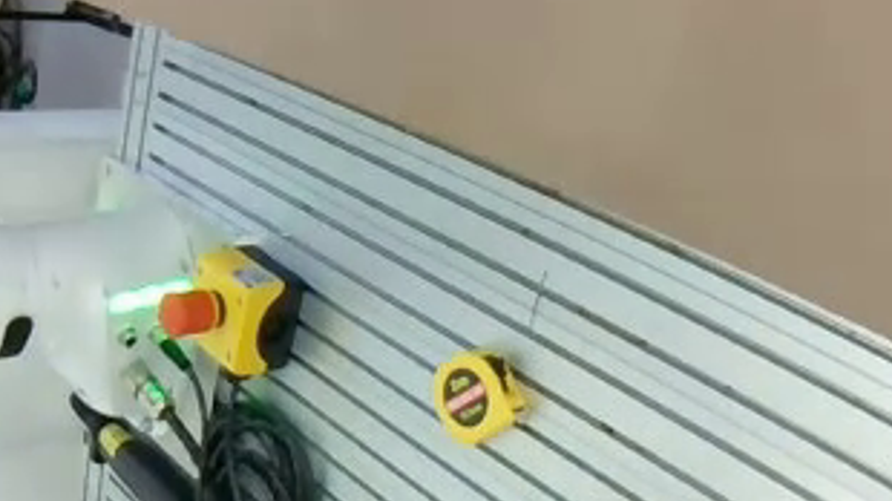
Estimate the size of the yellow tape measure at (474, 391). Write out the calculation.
Physical span ≈ 5.7 cm
Opposite edges: (454, 358), (499, 432)
Apparent span = √((499 - 454)² + (432 - 358)²) = 87 px
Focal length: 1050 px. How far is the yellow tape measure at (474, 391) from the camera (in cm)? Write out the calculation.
Distance = focal length · physical span / apparent span = 1050 · 5.7 / 87 = 68.8 cm
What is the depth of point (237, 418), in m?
0.873
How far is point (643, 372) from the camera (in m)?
0.607
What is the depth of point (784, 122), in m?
0.378
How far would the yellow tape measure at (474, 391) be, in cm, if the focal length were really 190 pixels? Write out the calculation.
Distance = focal length · physical span / apparent span = 190 · 5.7 / 87 = 12.4 cm
